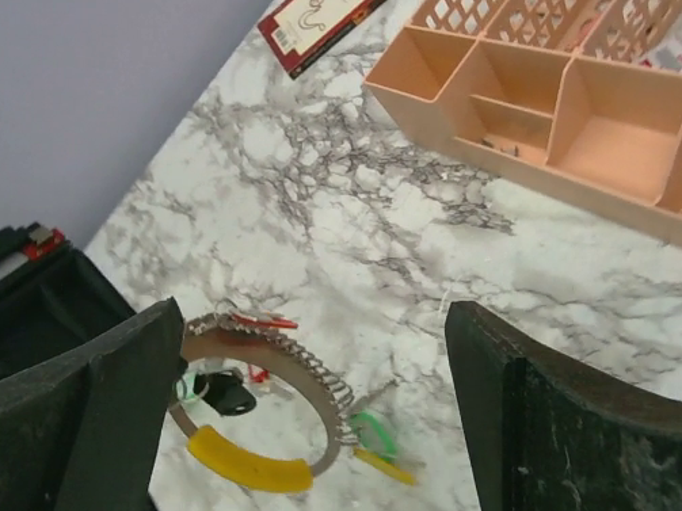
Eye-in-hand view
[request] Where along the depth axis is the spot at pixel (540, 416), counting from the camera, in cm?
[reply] About 8.6 centimetres
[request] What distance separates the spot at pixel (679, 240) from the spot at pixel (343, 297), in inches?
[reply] About 10.2 inches
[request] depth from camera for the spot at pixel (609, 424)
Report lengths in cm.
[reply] About 6.5 centimetres
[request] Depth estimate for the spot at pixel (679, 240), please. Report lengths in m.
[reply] About 0.338 metres
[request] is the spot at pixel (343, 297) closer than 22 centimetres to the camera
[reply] No
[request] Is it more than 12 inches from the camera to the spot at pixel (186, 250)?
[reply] Yes
